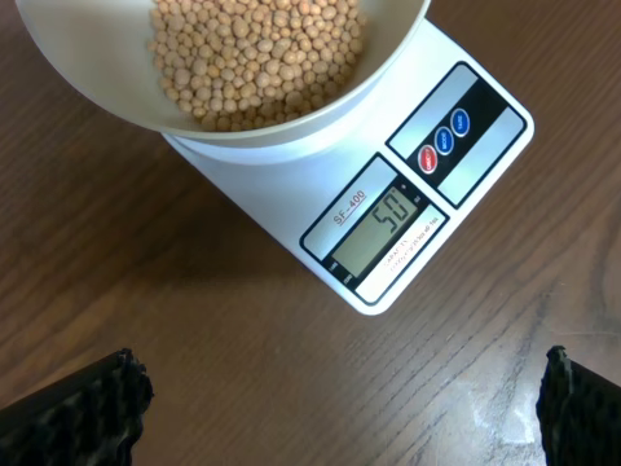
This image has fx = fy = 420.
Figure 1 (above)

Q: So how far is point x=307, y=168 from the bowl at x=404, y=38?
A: ~9.6 cm
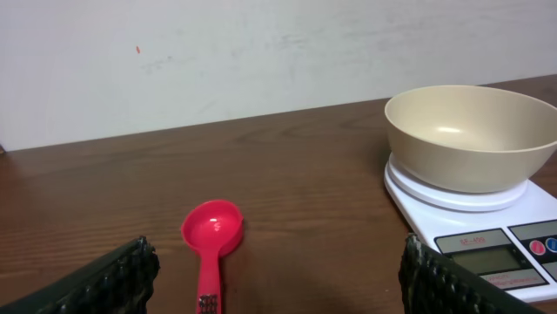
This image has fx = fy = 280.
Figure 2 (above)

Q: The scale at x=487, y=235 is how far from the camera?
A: ~26.2 cm
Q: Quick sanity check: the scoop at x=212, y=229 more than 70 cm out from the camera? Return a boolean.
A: false
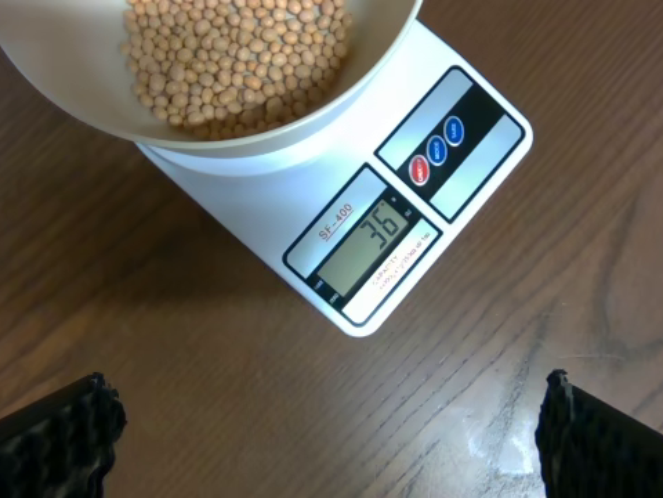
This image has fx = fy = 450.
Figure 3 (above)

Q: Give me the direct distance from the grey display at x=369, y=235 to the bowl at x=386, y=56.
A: ~10.0 cm
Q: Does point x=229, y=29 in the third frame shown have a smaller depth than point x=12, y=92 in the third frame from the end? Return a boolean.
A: true
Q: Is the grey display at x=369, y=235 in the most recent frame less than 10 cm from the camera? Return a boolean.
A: false
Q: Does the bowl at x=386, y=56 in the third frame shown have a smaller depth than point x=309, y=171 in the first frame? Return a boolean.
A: true
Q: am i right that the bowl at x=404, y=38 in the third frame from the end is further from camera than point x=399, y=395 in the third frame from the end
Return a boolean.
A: false
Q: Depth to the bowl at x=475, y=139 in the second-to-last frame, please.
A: ~36.0 cm
